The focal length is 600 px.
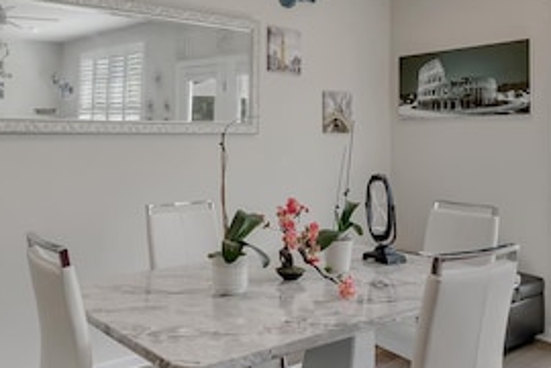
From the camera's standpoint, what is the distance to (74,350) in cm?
155

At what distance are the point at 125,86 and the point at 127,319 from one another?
1.59m

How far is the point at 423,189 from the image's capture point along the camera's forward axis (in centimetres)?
450

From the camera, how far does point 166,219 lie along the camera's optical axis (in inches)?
107

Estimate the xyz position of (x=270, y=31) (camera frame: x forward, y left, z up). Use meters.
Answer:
(3.76, 0.04, 0.97)

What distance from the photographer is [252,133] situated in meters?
3.71

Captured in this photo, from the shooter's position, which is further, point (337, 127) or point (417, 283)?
point (337, 127)

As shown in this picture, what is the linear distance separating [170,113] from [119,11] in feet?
2.05

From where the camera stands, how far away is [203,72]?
342cm

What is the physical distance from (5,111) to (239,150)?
1449 millimetres

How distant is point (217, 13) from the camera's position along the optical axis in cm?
346

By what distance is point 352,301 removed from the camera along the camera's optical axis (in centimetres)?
211

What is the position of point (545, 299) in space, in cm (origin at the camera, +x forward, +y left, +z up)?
(399, -163, -68)

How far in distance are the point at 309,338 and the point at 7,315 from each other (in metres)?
1.71

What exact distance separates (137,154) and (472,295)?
2.05 metres

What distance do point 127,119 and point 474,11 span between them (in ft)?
8.20

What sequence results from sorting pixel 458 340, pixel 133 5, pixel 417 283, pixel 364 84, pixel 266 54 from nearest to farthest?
pixel 458 340
pixel 417 283
pixel 133 5
pixel 266 54
pixel 364 84

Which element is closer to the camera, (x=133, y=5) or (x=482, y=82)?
(x=133, y=5)

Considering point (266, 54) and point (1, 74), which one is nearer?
point (1, 74)

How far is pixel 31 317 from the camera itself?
2.86m

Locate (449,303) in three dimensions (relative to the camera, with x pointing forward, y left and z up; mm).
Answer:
(1573, -418, -286)

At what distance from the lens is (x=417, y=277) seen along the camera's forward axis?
2.51m

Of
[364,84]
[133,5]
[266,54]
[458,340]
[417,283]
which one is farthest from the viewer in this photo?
[364,84]
